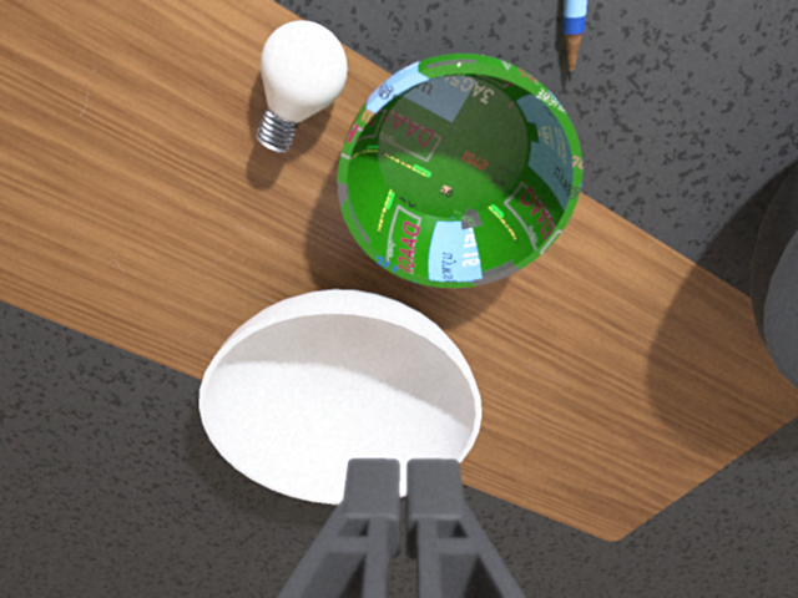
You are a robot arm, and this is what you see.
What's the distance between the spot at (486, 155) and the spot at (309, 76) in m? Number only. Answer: 0.10
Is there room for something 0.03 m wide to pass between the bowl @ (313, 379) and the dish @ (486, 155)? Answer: nope
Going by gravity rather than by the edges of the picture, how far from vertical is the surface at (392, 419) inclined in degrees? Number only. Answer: 47
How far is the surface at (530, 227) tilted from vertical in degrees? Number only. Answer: 10
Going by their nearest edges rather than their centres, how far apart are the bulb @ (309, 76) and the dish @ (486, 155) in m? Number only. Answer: 0.01
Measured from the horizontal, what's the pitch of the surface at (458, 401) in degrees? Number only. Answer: 64
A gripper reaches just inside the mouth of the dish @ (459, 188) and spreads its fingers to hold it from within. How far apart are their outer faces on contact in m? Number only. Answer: 0.10
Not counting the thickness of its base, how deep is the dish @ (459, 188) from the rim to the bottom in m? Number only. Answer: 0.04
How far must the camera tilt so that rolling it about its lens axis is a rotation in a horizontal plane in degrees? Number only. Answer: 36
